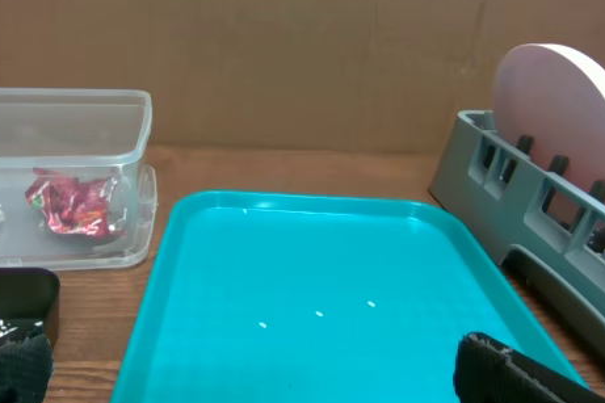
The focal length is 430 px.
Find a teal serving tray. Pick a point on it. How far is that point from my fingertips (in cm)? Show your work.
Where the fingertips would meet: pixel (250, 348), depth ≈ 9.5 cm
Teal serving tray: pixel (319, 294), depth ≈ 35.4 cm
Ahead = object depth - fingertip depth = 35.4 - 9.5 = 25.9 cm
Right of the fingertips ≈ 5.5 cm
Down from the fingertips ≈ 4.6 cm
Distance = √(ahead² + right² + down²) = √(25.9² + 5.5² + 4.6²) = 26.9 cm
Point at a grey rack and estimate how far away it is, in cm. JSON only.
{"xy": [604, 288], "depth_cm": 30.7}
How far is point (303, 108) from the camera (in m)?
0.598
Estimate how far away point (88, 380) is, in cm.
27.5
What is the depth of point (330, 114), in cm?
60.6
